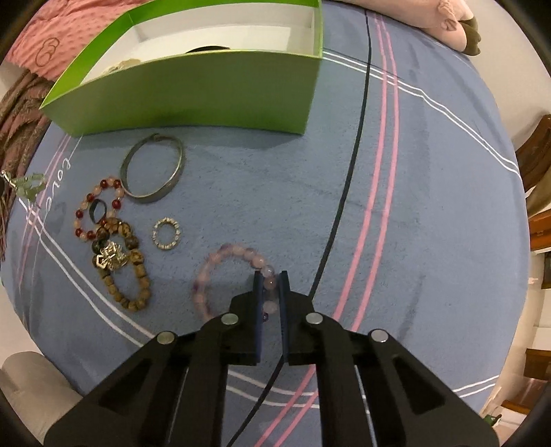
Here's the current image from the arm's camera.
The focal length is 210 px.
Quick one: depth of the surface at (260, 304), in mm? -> approx. 93 millimetres
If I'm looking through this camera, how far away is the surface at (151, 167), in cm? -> approx. 14.6 centimetres
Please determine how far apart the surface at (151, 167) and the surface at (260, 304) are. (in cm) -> approx. 13.4 centimetres
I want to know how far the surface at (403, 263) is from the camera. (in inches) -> approx. 5.2 inches
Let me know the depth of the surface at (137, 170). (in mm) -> approx. 145 millimetres
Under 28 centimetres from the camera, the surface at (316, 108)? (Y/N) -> Y
